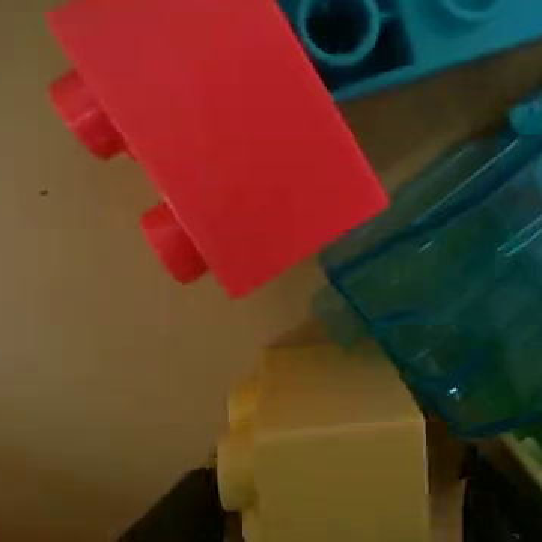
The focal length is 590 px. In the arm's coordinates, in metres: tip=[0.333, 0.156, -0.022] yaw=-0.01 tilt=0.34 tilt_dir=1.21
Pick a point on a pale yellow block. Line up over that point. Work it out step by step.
Pale yellow block: at (341, 520)
Going straight down, the gripper lands at: (342, 496)
Gap right in the image ≈ -0.004 m
Gap up in the image ≈ 0.013 m (measured in the arm's xy plane; from this camera angle, the point appears below the landing spot)
Image right, in the arm's axes = (cos(yaw), sin(yaw)) = (cos(-0.01), sin(-0.01)) = (1.000, -0.010)
Image up, in the arm's axes = (-sin(yaw), cos(yaw)) = (0.010, 1.000)
Move = gap right × image right + gap up × image up = -0.004 × (1.000, -0.010) + 0.013 × (0.010, 1.000) = (-0.004, 0.013) m
Goal = tip + move = (0.333, 0.156) + (-0.004, 0.013) = (0.329, 0.169) m
Length of the move = √((-0.004)² + 0.013²) = 0.014 m
Lined up already (within 0.02 m)? 0.014 < 0.02, so yes
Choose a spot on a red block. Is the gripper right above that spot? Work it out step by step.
Red block: at (222, 97)
Going straight down, the gripper lands at: (342, 496)
Gap right in the image ≈ -0.016 m
Gap up in the image ≈ 0.057 m
Image right, in the arm's axes = (cos(yaw), sin(yaw)) = (cos(-0.01), sin(-0.01)) = (1.000, -0.010)
Image up, in the arm's axes = (-sin(yaw), cos(yaw)) = (0.010, 1.000)
Move = gap right × image right + gap up × image up = -0.016 × (1.000, -0.010) + 0.057 × (0.010, 1.000) = (-0.015, 0.057) m
Goal = tip + move = (0.333, 0.156) + (-0.015, 0.057) = (0.318, 0.213) m
Length of the move = √((-0.015)² + 0.057²) = 0.059 m
Lined up (within 0.02 m)? 0.059 ≥ 0.02, so no
